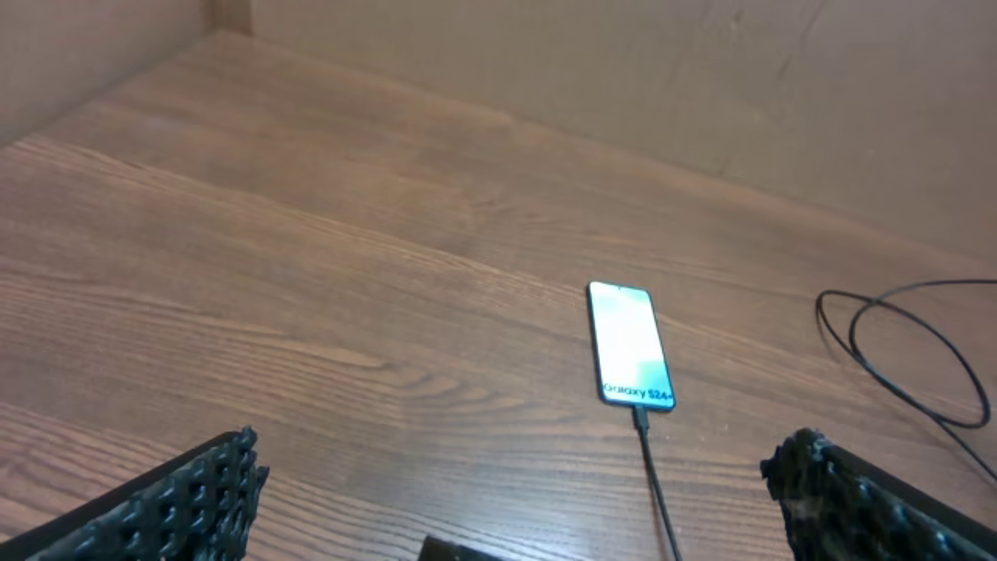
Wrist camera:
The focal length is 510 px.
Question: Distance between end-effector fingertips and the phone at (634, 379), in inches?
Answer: 16.9 in

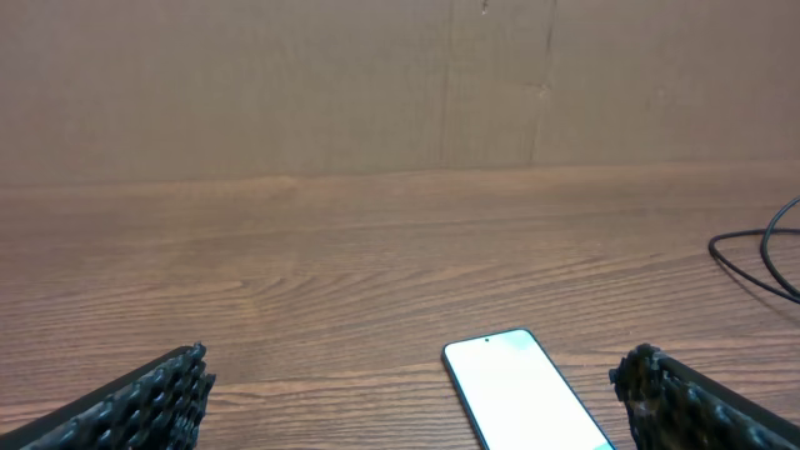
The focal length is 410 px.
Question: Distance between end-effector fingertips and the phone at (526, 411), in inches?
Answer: 8.2 in

